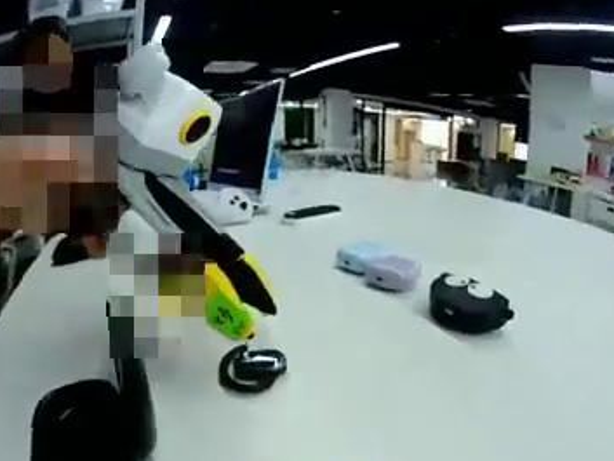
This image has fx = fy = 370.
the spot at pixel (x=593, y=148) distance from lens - 2.73m
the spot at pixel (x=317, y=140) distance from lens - 5.46m
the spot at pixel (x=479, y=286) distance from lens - 0.27m
